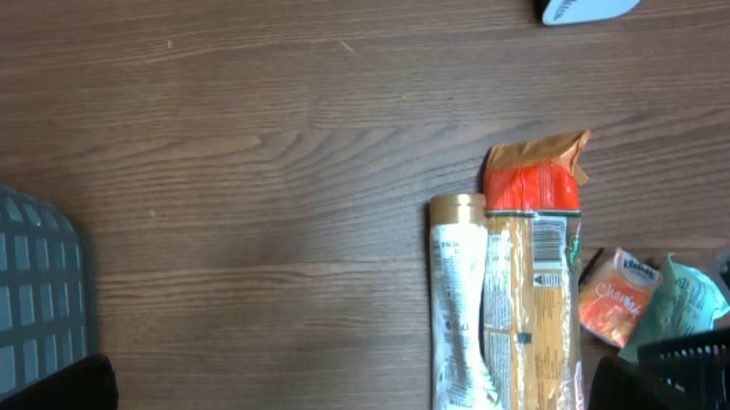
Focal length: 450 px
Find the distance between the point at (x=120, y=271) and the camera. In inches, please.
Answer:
Roughly 15.8 inches.
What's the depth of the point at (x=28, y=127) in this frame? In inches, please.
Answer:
16.4 inches, roughly.
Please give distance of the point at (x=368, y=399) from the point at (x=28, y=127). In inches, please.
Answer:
It's about 16.3 inches.
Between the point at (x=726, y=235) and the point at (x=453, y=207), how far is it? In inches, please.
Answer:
About 10.5 inches apart.
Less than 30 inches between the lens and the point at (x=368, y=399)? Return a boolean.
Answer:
True
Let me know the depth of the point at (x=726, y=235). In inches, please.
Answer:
16.8 inches, roughly.
